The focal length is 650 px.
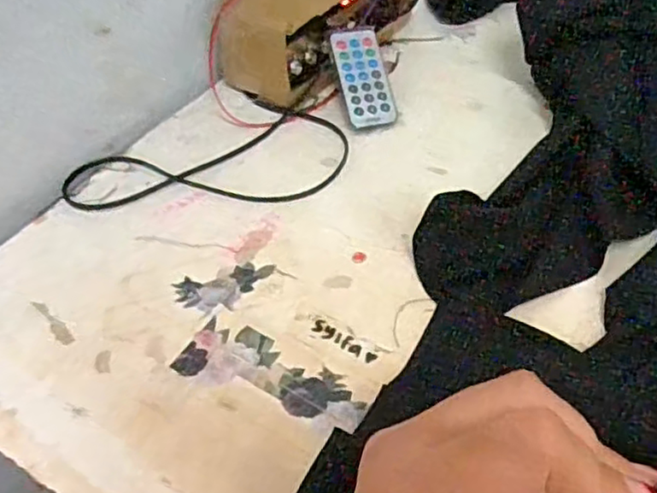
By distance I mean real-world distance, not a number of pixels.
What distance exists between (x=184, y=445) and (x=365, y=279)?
0.14m

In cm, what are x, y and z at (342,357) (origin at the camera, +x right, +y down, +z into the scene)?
(0.9, 6.5, 38.9)

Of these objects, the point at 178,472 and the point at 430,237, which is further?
the point at 430,237

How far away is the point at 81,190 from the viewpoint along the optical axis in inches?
19.08

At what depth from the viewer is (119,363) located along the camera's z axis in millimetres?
401

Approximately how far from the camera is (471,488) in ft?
0.53

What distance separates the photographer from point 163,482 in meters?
0.35

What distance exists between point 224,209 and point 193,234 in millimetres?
29

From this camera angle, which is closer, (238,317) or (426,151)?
(238,317)

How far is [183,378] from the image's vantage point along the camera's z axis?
39.0 cm

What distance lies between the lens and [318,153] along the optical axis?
50.2cm

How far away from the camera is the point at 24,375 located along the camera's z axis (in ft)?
1.30

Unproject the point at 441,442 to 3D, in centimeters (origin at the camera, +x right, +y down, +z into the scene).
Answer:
(3.1, 5.3, 17.7)

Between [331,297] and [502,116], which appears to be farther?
[502,116]

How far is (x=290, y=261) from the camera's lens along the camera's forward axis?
0.44 m

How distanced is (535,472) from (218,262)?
311mm

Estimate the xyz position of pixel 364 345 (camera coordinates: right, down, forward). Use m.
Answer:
(0.022, 0.059, 0.392)

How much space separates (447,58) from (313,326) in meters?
0.30

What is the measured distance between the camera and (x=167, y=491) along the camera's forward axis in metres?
0.35

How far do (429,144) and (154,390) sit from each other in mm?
261

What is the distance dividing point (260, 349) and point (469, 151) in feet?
0.71

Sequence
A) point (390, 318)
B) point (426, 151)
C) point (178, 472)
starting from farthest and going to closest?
point (426, 151)
point (390, 318)
point (178, 472)

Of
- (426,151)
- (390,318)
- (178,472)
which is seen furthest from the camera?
(426,151)
